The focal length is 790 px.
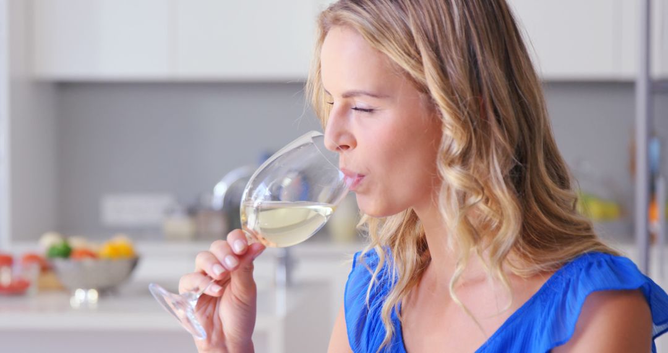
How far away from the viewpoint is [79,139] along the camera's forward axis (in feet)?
14.6

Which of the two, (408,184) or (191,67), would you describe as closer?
(408,184)

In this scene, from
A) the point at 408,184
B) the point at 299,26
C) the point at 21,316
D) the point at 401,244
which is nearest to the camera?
the point at 408,184

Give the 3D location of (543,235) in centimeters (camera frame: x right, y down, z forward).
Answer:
(30, 8, 112)

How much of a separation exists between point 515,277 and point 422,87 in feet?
1.00

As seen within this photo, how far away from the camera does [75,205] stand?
4.46 metres

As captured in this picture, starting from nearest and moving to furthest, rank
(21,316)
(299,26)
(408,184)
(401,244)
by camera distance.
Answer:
(408,184) → (401,244) → (21,316) → (299,26)

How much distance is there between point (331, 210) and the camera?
112 centimetres

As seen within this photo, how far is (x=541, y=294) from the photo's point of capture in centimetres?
109

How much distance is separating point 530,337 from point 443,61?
0.40 meters

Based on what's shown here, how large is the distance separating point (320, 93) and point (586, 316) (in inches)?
21.7

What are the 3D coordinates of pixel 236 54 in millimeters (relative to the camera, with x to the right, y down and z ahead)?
(-489, -614, 3953)

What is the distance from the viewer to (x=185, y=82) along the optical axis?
14.5 ft

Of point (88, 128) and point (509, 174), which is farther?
point (88, 128)

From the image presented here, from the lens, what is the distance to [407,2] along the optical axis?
107 cm

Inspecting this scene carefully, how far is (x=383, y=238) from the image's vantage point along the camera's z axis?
1.36m

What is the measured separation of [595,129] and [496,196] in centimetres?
330

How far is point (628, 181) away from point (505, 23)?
333 centimetres

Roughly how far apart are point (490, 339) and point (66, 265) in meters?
1.60

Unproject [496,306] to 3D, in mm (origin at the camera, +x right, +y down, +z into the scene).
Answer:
(234, 188, 1136)

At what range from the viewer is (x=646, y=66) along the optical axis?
2.23 meters

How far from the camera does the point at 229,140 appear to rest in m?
4.41
